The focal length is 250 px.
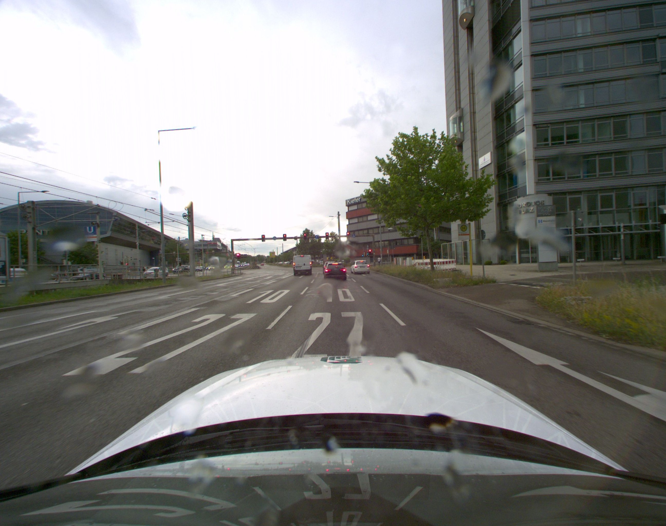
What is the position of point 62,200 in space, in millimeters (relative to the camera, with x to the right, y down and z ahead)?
(-64867, -14106, 58758)

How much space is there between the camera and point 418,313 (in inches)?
280

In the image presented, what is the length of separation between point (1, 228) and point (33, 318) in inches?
3192

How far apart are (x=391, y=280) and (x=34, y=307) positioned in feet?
56.3

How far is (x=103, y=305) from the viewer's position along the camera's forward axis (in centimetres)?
956

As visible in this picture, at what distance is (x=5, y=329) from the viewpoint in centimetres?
603

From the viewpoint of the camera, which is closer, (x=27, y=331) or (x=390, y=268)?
(x=27, y=331)

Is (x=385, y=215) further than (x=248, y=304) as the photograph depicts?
Yes

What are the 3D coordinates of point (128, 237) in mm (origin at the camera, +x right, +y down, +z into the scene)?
(-61592, -6904, 73256)

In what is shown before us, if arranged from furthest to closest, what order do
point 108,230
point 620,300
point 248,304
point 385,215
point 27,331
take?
point 108,230, point 385,215, point 248,304, point 27,331, point 620,300

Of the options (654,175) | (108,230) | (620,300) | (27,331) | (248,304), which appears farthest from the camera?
(108,230)

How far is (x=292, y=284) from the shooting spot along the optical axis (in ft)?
53.2

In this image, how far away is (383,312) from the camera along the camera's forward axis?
7219 mm

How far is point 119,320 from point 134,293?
7770 mm

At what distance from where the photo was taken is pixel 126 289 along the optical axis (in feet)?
46.3

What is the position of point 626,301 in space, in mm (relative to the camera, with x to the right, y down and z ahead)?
(5927, 819, 5120)

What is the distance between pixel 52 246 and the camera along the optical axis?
6005cm

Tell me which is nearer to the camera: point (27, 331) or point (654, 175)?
point (27, 331)

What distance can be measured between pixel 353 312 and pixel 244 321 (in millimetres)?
3004

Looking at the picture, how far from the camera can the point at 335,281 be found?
706 inches

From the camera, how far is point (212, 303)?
9483mm

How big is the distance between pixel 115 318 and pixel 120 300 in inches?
179

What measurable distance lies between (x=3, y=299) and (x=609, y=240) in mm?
48620
